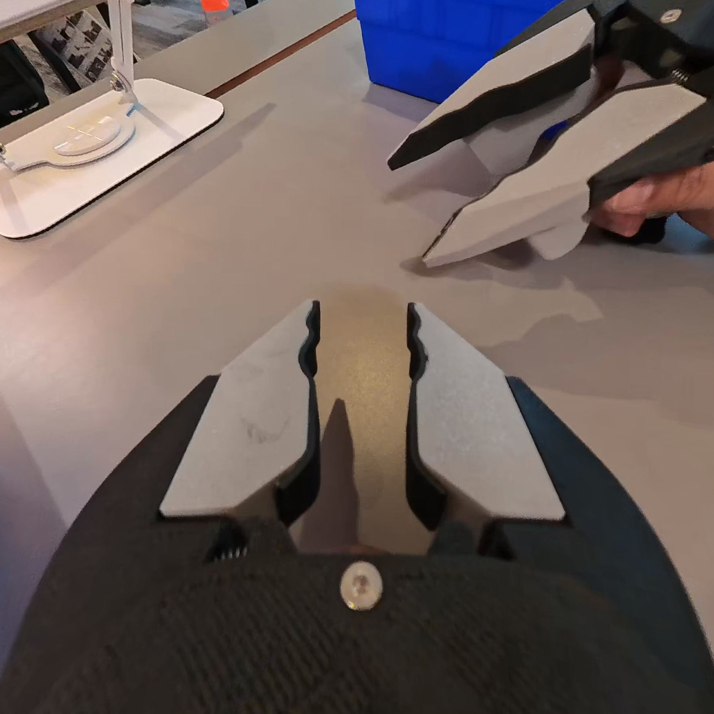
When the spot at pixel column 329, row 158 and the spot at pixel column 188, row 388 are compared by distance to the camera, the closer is the spot at pixel column 188, row 388.
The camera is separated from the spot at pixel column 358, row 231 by 9.7 in.
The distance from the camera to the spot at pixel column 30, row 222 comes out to 11.3 in.
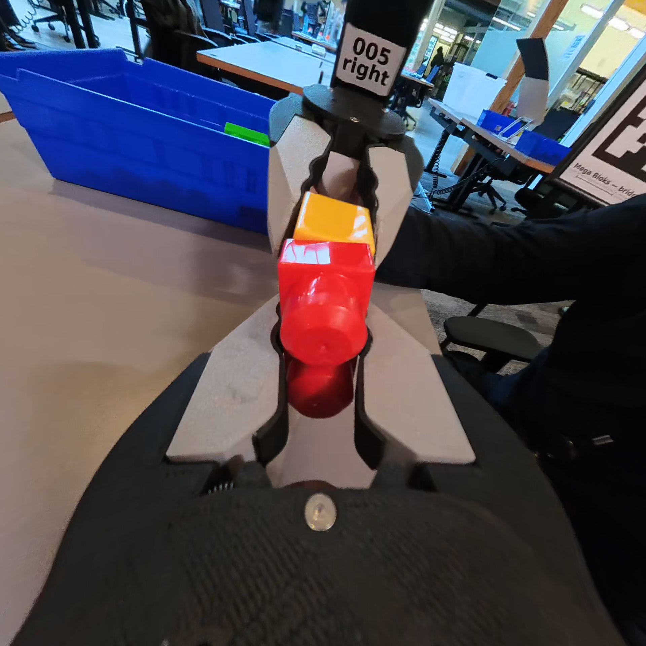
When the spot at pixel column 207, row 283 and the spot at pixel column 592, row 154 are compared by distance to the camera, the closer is the spot at pixel column 207, row 283.
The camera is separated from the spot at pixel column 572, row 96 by 158.9 in.
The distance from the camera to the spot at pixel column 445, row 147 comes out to 177.4 in.
